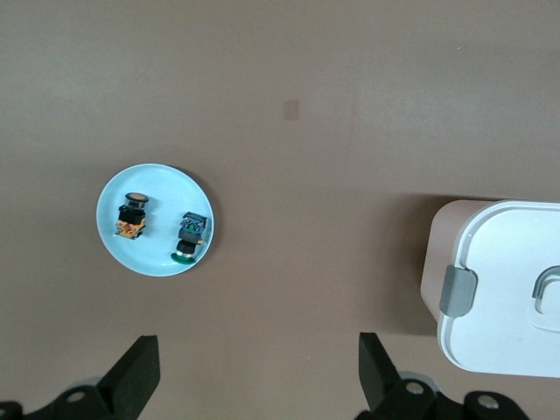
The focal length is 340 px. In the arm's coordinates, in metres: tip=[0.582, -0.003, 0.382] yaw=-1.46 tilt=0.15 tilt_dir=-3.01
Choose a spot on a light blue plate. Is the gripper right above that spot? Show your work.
Light blue plate: pixel (173, 194)
Where the gripper would land: (275, 194)
Error right in the picture ~ -0.163 m
Error up in the picture ~ 0.004 m
Picture right, in the arm's axes = (cos(yaw), sin(yaw)) = (cos(-1.46), sin(-1.46)) = (0.111, -0.994)
Picture up, in the arm's axes = (-sin(yaw), cos(yaw)) = (0.994, 0.111)
Move = error right * picture right + error up * picture up = -0.163 * (0.111, -0.994) + 0.004 * (0.994, 0.111) = (-0.014, 0.162) m
Goal = tip + move = (0.582, -0.003) + (-0.014, 0.162) = (0.568, 0.159) m
Distance to move = sqrt((-0.014)**2 + 0.162**2) = 0.163 m
Lined up (within 0.02 m)? 0.163 >= 0.02, so no
